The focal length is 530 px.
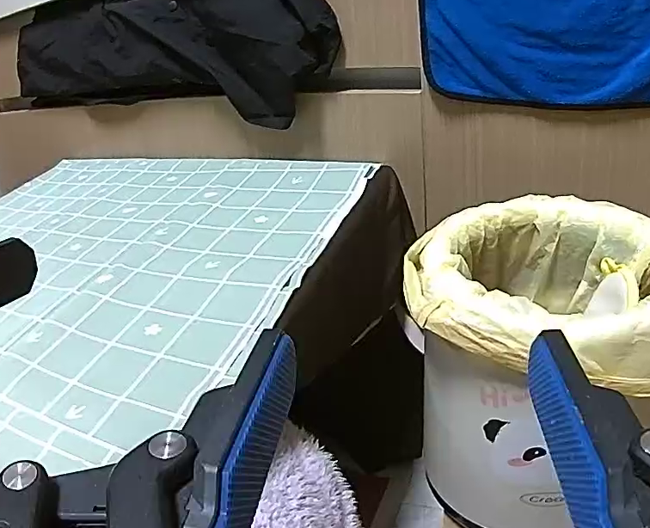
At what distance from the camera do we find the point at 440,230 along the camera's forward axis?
0.468m

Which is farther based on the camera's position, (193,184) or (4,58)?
(4,58)

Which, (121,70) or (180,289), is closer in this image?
(180,289)

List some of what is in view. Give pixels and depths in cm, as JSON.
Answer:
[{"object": "blue towel", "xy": [573, 30], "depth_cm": 48.7}, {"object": "bin", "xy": [505, 447], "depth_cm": 39.3}, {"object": "black garment", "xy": [182, 43], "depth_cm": 66.1}, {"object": "table", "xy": [139, 275], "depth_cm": 47.4}]

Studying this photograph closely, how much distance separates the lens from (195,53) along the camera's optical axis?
0.660m

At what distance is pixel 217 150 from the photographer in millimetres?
747

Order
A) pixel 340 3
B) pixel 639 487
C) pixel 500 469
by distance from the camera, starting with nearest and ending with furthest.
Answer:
pixel 639 487 → pixel 500 469 → pixel 340 3

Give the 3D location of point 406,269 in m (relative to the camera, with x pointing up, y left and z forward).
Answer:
(-0.005, -0.067, 0.437)

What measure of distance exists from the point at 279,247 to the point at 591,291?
30.7cm

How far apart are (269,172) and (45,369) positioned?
1.267ft

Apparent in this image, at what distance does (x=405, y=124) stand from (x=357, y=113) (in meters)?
0.063

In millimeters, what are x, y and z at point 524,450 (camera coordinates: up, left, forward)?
(-153, -153, 384)

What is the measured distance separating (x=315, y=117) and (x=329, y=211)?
18.2 cm

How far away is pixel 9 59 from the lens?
0.845 m

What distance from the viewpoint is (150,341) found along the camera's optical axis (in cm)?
38.3

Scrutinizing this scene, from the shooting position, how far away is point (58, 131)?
0.864m

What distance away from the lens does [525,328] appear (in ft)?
1.107

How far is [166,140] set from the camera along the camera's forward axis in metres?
0.776
